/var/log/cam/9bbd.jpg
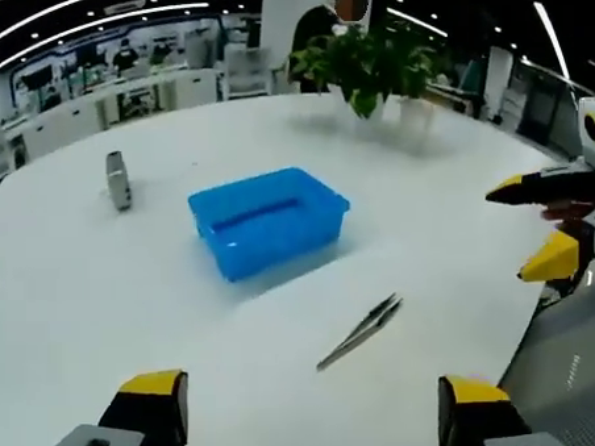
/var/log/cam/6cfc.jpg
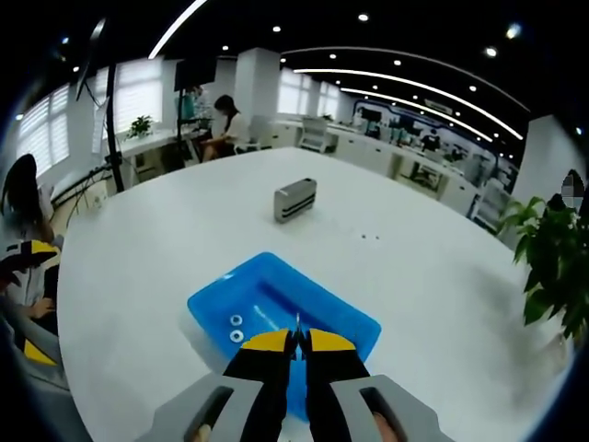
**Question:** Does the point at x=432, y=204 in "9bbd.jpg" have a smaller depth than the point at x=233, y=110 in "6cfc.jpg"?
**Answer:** Yep

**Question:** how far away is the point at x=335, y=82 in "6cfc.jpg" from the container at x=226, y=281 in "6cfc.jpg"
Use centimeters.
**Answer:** 707.6

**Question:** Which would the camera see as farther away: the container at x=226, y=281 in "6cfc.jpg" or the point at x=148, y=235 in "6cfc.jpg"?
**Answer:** point at x=148, y=235 in "6cfc.jpg"

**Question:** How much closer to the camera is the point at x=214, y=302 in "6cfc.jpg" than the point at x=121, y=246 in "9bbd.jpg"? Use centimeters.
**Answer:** 12.7

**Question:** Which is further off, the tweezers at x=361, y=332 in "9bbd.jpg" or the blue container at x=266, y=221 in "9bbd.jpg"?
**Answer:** blue container

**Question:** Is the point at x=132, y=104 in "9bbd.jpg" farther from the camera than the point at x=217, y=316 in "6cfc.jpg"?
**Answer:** Yep

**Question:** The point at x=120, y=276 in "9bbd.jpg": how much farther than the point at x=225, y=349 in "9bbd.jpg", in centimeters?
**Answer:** 5.7

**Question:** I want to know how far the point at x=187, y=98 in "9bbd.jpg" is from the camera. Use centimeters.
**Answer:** 231.1

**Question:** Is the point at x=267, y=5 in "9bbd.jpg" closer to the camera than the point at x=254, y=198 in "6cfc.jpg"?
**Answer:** Nope

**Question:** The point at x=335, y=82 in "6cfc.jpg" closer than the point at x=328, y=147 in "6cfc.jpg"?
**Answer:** Nope

